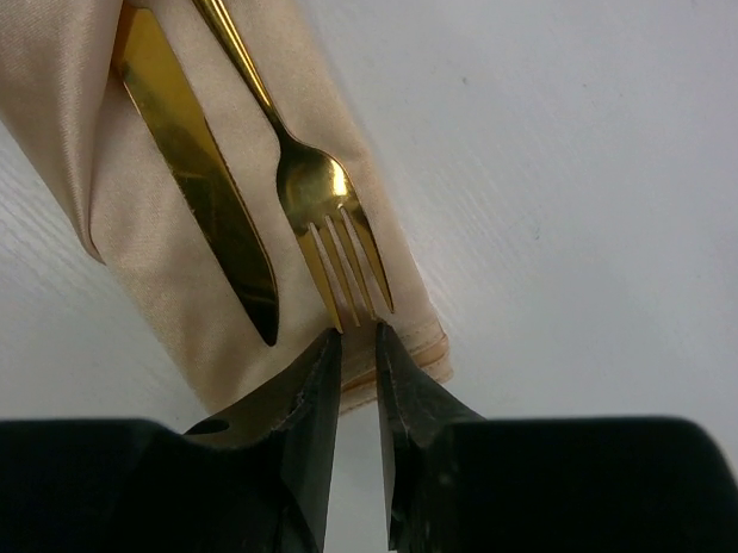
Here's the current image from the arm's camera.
point <452, 81> → point <570, 222> length (metres):
0.070
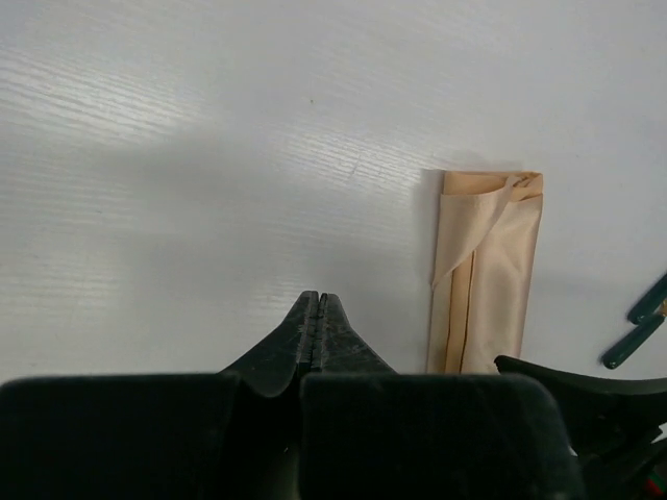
point <300, 57> → point <136, 257> length (metres):
0.146
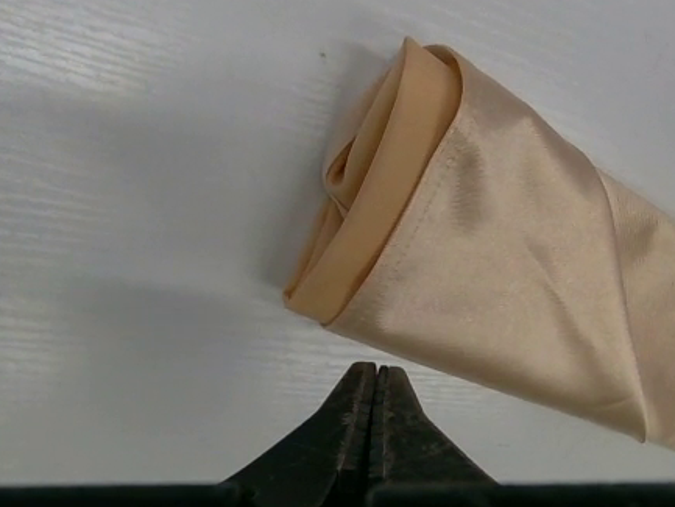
point <649, 368> → point <317, 69> length (metres):
0.169
